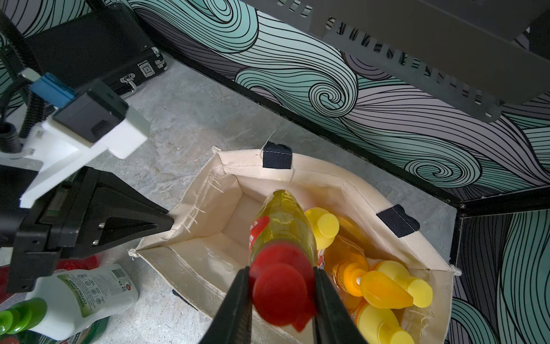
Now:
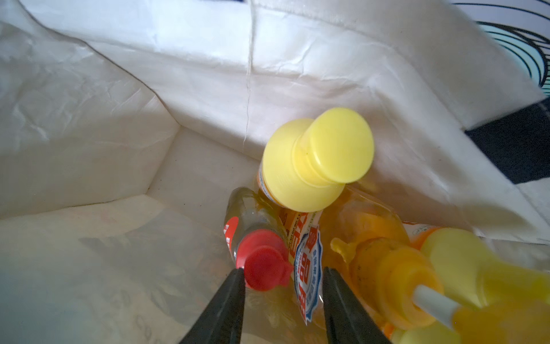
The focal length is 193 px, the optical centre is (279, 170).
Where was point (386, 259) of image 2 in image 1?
[345, 264]
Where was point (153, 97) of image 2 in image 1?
[235, 180]
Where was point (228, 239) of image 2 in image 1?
hidden
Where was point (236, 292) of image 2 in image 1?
on the gripper
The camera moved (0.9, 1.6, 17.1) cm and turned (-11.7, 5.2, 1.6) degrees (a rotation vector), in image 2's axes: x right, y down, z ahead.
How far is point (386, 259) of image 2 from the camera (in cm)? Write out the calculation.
Same point in image 1: (345, 264)
Lens distortion: small, but non-square pixels can throw off triangulation
Estimated depth ≈ 9.2 cm
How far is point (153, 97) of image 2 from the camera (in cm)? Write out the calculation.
Same point in image 1: (235, 180)
Lens distortion: small
Corrected for the turn = (235, 180) rotated by (11.7, -5.2, -1.6) degrees = (215, 142)
Disparity in x = 215 - 153 = 62 px
Pixels from centre = 215 - 279 = -64 px
Depth = (focal length × move right - pixels from centre × move ahead) / disparity = (193 × 0.9 - (-64) × 17.1) / 62 = (173.7 - (-1094.4)) / 62 = 1268.1 / 62 = 20.5 cm
